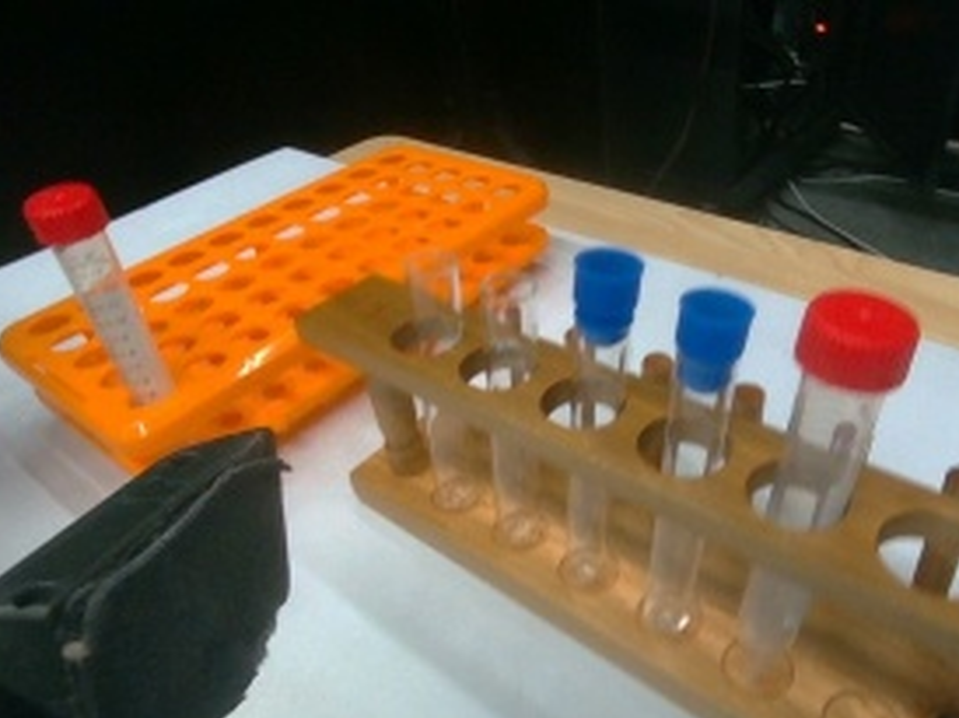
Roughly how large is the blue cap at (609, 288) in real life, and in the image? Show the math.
Real size ≈ 2.1 cm
Endpoints: (609, 250), (609, 341)
Apparent size = 341 - 250 = 91 px
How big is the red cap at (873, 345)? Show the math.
Real size ≈ 2.0 cm
Endpoints: (802, 322), (912, 359)
Apparent size = √((912 - 802)² + (359 - 322)²) = 116 px
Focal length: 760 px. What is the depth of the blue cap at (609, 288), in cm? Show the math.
Depth = focal length × real size / apparent size = 760 × 2.1 / 91 = 17.5 cm
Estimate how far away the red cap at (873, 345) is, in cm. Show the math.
Depth = focal length × real size / apparent size = 760 × 2.0 / 116 = 13.1 cm
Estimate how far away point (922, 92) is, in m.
1.522
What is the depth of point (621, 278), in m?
0.170
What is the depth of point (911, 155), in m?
1.599
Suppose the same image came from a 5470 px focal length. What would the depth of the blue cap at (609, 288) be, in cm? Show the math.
Depth = focal length × real size / apparent size = 5470 × 2.1 / 91 = 126.2 cm
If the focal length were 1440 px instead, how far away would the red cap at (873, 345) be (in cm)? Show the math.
Depth = focal length × real size / apparent size = 1440 × 2.0 / 116 = 24.8 cm
